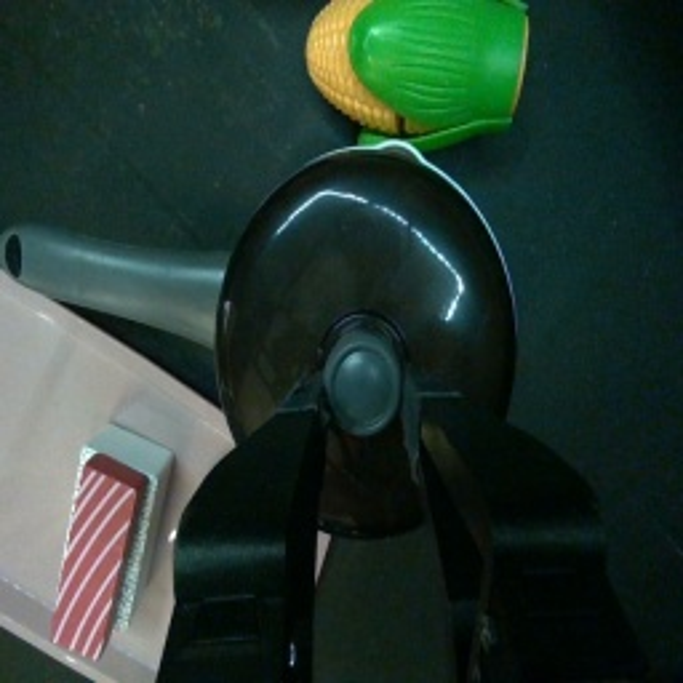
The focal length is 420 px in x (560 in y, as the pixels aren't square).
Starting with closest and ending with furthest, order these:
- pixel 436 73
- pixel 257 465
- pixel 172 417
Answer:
pixel 257 465 < pixel 436 73 < pixel 172 417

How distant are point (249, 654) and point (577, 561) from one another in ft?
0.18

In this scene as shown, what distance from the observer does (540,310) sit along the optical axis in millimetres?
260

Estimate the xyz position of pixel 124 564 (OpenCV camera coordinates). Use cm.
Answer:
(-13.7, 10.5, 25.9)

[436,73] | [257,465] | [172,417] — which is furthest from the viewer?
[172,417]

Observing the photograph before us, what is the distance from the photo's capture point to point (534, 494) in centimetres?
7.4

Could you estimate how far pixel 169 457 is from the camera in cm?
28.1

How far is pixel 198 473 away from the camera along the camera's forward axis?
28.6 cm

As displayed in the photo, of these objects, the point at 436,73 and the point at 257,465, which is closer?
the point at 257,465

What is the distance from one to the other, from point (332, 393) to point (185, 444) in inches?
7.57

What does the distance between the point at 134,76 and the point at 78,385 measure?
159 millimetres

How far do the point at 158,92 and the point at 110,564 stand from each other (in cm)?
22.2

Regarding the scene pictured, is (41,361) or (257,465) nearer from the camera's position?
(257,465)

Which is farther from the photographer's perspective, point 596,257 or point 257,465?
point 596,257

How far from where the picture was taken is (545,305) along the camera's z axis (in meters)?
0.26

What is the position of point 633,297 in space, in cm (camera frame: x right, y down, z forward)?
(17.8, -1.9, 25.4)

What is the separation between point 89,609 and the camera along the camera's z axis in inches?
10.14

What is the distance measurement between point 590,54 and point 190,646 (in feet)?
0.94

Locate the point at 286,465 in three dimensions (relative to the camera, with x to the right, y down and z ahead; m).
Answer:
(-0.012, 0.020, 0.087)

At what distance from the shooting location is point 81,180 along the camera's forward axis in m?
0.27

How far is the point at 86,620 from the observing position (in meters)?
0.26

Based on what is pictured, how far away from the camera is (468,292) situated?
0.15 m

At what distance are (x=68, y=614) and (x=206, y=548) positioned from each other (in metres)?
0.26
